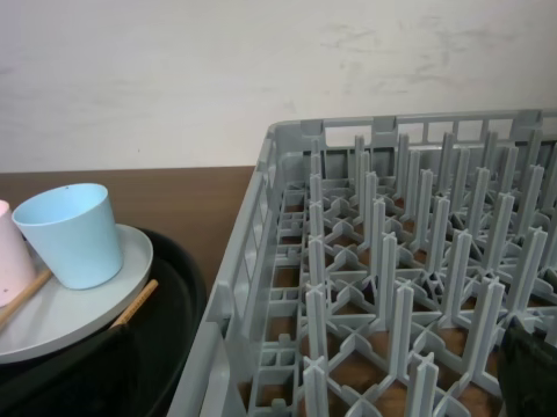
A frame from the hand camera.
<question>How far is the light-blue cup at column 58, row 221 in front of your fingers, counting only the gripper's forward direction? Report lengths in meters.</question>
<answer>0.211 m from the fingertips.</answer>
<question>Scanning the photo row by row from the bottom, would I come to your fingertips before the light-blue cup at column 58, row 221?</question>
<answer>Yes.</answer>
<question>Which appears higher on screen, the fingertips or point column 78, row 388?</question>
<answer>In the 2D image, the fingertips appear higher than point column 78, row 388.</answer>
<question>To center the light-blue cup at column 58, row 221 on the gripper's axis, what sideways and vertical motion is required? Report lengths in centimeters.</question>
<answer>The gripper should go 22.2 cm to the left and 7.2 cm down.</answer>
